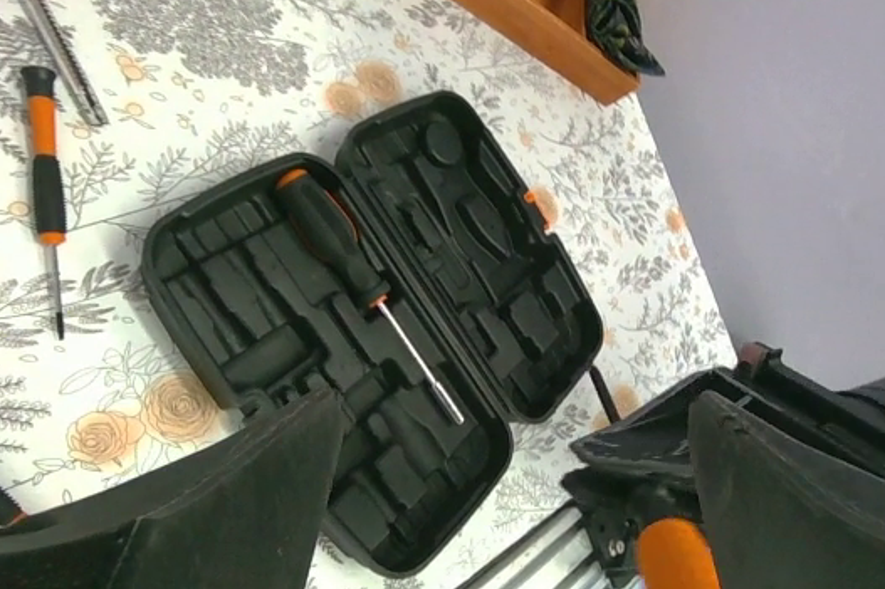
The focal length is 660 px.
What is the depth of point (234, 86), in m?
0.423
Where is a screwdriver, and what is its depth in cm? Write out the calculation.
Location: (47, 193)
Edge pixels: (37, 65), (61, 339)
Size in pixels = sqrt((61 - 37)**2 + (339 - 65)**2) = 275 px
True size ~ 14.4 cm
Distance from the camera = focal length * true size / size in pixels = 660 * 14.4 / 275 = 34.6 cm
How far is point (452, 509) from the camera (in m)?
0.435
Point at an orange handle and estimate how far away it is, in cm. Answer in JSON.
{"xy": [675, 561], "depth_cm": 19.4}
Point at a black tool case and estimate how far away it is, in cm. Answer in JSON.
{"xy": [492, 302], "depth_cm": 51.6}
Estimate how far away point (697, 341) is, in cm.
74.0
